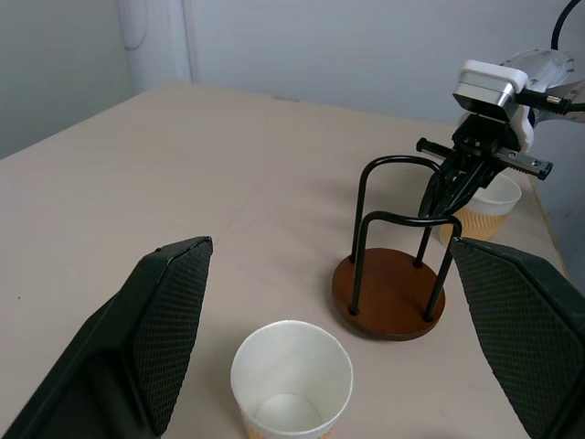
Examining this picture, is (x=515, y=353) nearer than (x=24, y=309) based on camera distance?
Yes

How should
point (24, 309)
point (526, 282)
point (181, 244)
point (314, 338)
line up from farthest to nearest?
point (24, 309), point (314, 338), point (181, 244), point (526, 282)

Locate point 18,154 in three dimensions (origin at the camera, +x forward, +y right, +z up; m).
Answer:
(0.542, -0.416, 0.102)

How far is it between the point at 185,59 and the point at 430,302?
80.0 centimetres

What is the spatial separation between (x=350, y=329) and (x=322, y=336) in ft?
0.321

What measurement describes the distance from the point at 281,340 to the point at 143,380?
0.607ft

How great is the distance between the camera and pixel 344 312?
325 millimetres

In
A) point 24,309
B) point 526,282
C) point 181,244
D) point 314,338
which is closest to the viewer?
point 526,282

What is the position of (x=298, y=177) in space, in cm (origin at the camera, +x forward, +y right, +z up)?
(51.5, 0.8, 6.1)

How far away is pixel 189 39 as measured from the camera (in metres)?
0.839

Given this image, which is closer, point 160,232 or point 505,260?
point 505,260

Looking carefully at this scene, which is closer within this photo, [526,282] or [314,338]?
[526,282]

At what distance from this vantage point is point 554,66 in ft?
1.014

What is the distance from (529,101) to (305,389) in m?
0.257

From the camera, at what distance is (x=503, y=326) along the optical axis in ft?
0.257

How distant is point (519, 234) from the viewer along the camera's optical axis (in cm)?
44.3

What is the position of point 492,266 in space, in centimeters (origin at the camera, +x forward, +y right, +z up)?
(8.3, 4.6, -1.1)

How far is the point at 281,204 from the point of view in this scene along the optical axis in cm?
46.5

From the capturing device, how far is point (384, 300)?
1.098ft

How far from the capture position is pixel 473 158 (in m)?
0.303

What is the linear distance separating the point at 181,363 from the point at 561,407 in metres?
0.073

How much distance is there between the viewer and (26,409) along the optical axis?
0.171 ft

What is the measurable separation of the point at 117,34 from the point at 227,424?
872 mm
